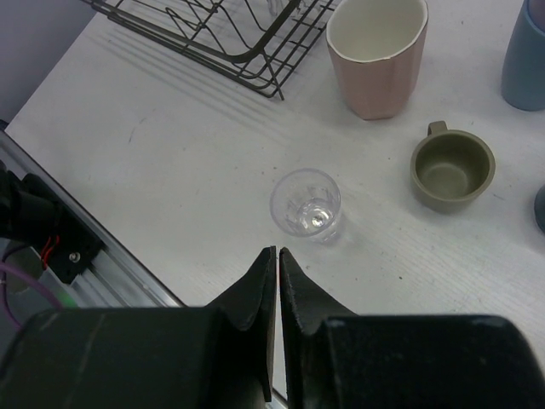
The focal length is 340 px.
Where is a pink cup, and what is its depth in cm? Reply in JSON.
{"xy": [375, 36], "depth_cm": 31.9}
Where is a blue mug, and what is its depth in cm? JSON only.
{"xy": [523, 77], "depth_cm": 28.8}
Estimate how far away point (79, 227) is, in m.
0.433
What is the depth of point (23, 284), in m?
0.447
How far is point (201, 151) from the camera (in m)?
0.430
